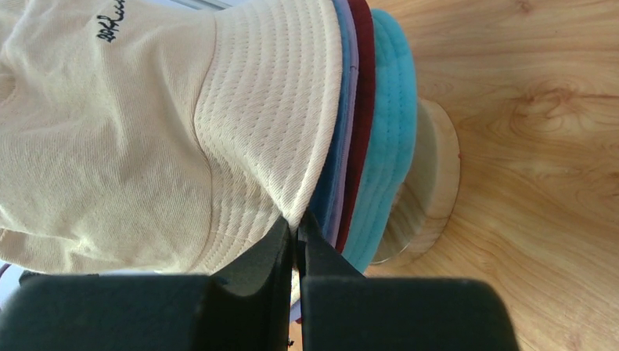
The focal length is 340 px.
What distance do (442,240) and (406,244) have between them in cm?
2.5

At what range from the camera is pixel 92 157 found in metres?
0.143

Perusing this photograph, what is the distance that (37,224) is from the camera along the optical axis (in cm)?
14.9

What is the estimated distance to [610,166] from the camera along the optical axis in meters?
0.157

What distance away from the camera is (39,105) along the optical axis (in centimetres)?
15.0

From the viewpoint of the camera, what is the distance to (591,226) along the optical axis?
0.160 metres

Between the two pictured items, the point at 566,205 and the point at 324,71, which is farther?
the point at 566,205

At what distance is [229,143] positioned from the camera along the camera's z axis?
5.49 inches

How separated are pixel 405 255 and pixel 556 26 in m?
0.175

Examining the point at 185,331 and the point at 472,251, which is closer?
the point at 185,331

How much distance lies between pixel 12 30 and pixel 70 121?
59 mm

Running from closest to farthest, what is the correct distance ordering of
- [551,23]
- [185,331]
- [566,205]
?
[185,331] → [566,205] → [551,23]

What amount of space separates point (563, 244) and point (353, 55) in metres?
0.143

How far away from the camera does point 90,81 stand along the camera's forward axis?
150 millimetres

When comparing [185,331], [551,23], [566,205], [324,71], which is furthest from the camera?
[551,23]

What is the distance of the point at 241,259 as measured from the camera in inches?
3.57

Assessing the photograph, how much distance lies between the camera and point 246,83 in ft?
0.476

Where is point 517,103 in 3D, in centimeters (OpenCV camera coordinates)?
(12.9, -4.4, 20.5)

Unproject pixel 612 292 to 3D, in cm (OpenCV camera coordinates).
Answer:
(13.6, 5.2, 14.8)

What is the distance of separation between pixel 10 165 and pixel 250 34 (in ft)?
0.385

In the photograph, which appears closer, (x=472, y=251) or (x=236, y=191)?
(x=236, y=191)

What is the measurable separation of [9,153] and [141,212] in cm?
5.9

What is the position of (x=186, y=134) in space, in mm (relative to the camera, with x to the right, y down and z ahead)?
(-55, -19, 152)
